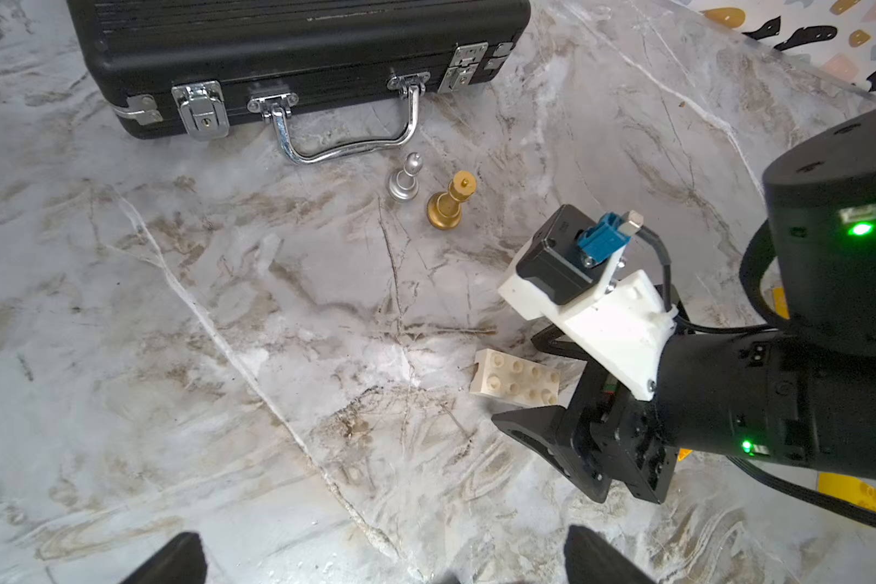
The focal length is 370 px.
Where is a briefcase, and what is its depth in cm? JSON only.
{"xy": [296, 46], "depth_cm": 22.6}
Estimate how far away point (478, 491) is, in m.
0.279
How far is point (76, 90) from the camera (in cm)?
25.2
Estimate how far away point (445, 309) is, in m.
0.293
